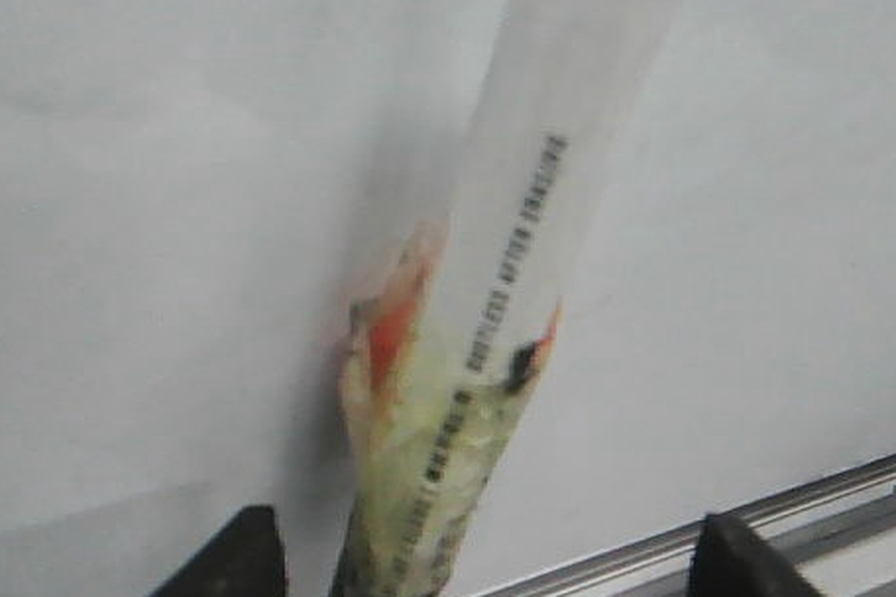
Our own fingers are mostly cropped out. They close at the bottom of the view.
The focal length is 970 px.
Q: Sideways adjustment for the whiteboard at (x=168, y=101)?
a) 0.03 meters to the right
b) 0.03 meters to the left
A: b
Q: What's the straight-line gap from fingertip to the marker at (x=450, y=346)?
a) 0.12 meters
b) 0.03 meters
c) 0.06 meters
d) 0.25 meters
A: b
Q: The whiteboard — depth?
a) 0.10 meters
b) 0.19 meters
c) 0.06 meters
A: a
